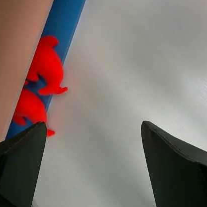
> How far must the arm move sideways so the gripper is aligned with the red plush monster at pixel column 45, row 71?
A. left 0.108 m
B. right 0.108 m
A
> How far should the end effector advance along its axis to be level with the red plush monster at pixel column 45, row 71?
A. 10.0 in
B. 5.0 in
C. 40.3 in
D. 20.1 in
A
